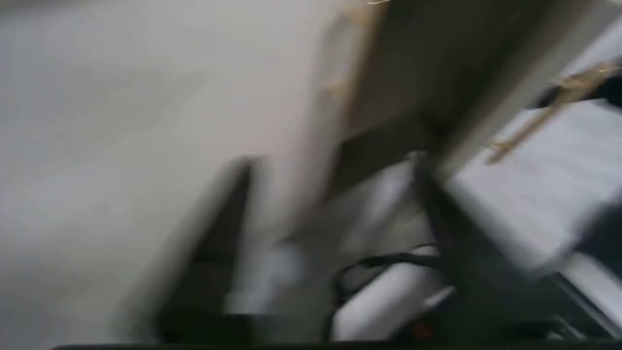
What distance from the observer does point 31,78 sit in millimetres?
281

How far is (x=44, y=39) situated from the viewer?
26.7 cm

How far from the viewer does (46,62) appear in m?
0.279

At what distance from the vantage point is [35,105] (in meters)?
0.294

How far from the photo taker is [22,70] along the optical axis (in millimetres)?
273

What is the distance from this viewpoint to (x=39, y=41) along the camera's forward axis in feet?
0.872
